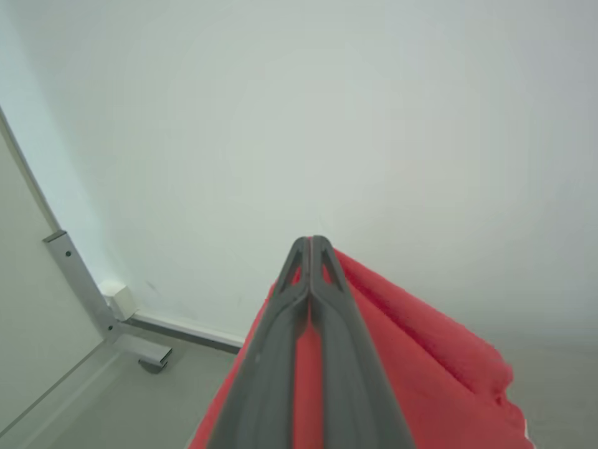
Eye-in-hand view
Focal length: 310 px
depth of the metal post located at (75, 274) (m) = 0.659
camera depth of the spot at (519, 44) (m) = 0.317
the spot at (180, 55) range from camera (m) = 0.469
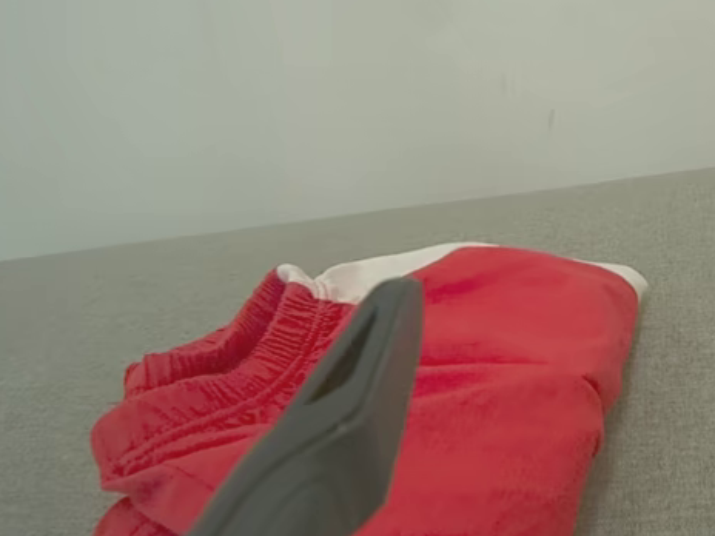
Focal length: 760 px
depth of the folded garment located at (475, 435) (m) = 0.218
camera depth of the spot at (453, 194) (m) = 0.686
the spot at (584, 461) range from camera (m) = 0.214
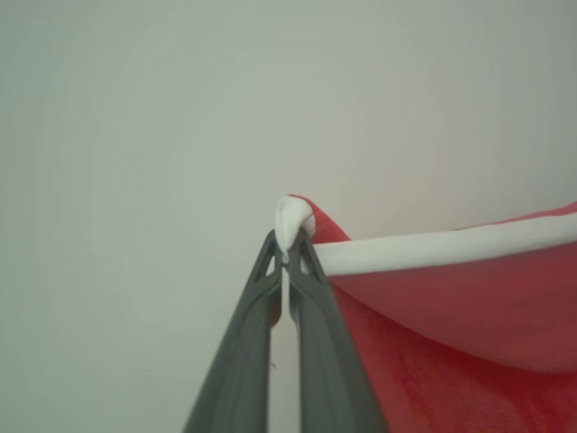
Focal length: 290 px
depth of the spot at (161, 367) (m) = 0.254
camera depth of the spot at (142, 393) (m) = 0.249
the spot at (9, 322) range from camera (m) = 0.221
